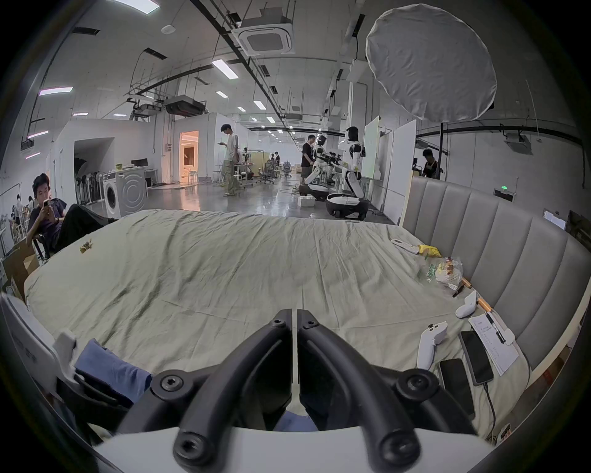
Q1. I want to know how far the surface at <303, 212> is from the camera.
A1. Around 10.4 feet

Q2. Give me the range from the camera to the surface at <179, 315>.
A2. Around 1.0 feet

Q3. From the camera, how far is the surface at <315, 284>?
A3. Around 1.5 feet

